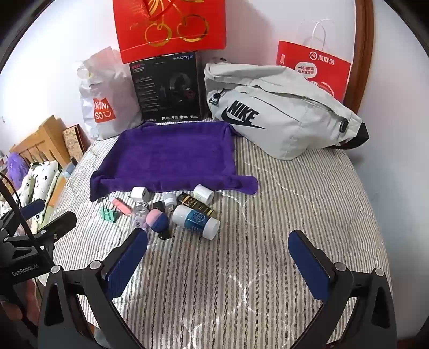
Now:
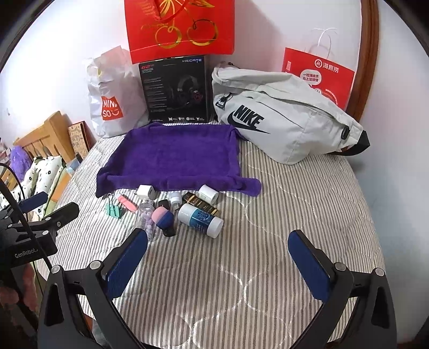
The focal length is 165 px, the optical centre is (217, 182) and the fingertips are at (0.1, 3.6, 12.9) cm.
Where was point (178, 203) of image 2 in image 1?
[173, 205]
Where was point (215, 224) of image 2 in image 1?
[211, 225]
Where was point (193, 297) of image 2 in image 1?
[191, 301]
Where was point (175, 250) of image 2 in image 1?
[171, 253]
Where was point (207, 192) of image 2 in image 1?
[202, 192]
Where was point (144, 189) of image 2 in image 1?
[138, 191]
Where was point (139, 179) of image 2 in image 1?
[132, 181]
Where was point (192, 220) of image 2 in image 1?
[187, 221]
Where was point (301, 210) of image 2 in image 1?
[301, 207]
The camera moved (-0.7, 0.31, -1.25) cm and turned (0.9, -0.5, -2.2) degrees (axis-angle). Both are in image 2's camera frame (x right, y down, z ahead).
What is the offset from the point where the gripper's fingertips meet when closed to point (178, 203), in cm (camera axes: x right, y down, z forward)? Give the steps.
In image 1: (173, 205)
Lens distortion: small
Corrected for the turn = (173, 205) rotated by (-0.9, 0.5, 2.2) degrees = (174, 206)
Disparity in x = 174 − 178 = -4 px, too small to triangulate
Depth ≈ 31.8 cm
Right of the camera ≈ -7.8 cm
Down from the camera ≈ 4.1 cm
Offset = (right, down, depth) − fingertips = (-7.8, 4.1, 31.8) − (0.1, 3.6, 12.9) = (-7.9, 0.5, 18.9) cm
If I closed now, would that point be between the fingertips? no
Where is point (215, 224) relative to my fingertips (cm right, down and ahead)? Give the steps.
In image 1: (211, 225)
Lens distortion: small
Corrected for the turn = (211, 225) rotated by (-0.9, 0.5, 2.2) degrees = (211, 228)
Disparity in x = 211 − 215 = -4 px, too small to triangulate
Depth ≈ 26.5 cm
Right of the camera = (x − centre x) × depth ÷ focal length = (215 − 217) × 26.5 ÷ 165 = -0.3 cm
Down from the camera = (y − centre y) × depth ÷ focal length = (224 − 182) × 26.5 ÷ 165 = 6.7 cm
Offset = (right, down, depth) − fingertips = (-0.3, 6.7, 26.5) − (0.1, 3.6, 12.9) = (-0.4, 3.1, 13.6) cm
If I closed now, would that point be between the fingertips? no
